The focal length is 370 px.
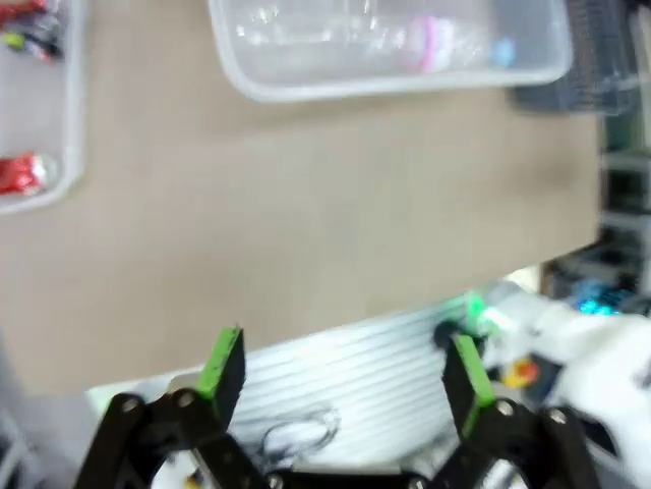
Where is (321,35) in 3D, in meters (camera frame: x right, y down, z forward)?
(-0.005, -0.297, 0.453)

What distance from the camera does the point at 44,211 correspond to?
0.39m

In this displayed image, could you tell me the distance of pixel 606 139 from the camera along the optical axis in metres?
1.44

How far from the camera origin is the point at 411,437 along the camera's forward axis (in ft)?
2.74

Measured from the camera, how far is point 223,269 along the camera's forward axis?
48.3cm

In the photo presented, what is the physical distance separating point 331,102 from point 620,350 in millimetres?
651

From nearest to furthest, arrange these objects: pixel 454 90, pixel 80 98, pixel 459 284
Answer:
pixel 80 98, pixel 454 90, pixel 459 284

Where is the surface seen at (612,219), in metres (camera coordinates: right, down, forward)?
(1.294, -0.137, 1.297)

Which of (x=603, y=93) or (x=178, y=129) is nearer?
(x=178, y=129)

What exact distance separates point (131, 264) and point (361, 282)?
0.33 meters

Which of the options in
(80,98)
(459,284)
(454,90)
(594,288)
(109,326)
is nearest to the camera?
(80,98)

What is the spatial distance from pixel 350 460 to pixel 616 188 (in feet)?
5.74

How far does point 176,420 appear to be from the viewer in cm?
8.9

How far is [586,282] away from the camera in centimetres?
164.3

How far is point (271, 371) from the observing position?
0.68 m

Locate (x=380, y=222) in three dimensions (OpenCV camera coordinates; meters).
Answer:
(0.082, -0.040, 0.538)

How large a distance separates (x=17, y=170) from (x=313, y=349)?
23.12 inches

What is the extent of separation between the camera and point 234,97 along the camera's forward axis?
441 millimetres

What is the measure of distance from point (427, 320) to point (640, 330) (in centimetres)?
46.3

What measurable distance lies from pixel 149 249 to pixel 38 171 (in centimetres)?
18.2

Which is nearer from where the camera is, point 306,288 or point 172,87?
point 172,87

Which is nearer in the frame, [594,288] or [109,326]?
[109,326]

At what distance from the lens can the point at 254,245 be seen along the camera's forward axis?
1.605ft
